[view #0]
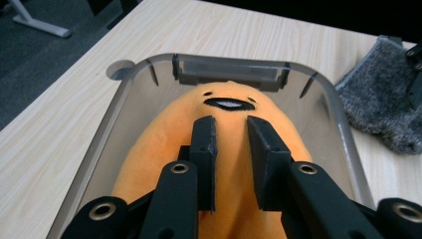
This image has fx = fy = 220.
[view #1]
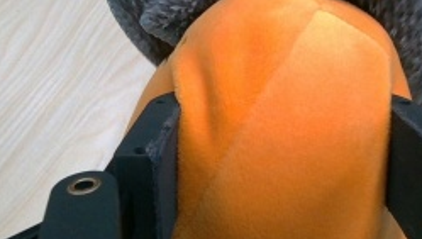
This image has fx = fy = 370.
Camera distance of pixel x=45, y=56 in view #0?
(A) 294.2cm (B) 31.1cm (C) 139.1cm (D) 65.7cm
(C)
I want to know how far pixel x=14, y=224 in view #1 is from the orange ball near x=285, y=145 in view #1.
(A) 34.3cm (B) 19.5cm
(B)
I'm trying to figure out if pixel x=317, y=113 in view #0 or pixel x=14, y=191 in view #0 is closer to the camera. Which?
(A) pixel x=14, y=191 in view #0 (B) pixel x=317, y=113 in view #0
(B)
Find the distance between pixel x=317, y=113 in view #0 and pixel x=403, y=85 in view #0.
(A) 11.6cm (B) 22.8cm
(B)
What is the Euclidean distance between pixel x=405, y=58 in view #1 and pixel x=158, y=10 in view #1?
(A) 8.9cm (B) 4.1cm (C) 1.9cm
(A)
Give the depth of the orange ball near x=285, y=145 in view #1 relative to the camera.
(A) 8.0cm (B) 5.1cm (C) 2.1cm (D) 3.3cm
(A)
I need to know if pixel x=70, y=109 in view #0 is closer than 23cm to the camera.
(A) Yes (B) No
(B)
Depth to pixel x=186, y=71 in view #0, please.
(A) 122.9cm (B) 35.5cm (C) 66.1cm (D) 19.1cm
(D)
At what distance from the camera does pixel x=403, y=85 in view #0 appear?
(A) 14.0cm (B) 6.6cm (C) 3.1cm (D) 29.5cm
(D)
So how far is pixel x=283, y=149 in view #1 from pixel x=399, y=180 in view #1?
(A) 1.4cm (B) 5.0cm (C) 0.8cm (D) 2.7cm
(D)
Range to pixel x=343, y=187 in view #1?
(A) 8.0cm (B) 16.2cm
(A)
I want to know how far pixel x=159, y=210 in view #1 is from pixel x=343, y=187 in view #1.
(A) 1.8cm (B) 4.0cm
(B)
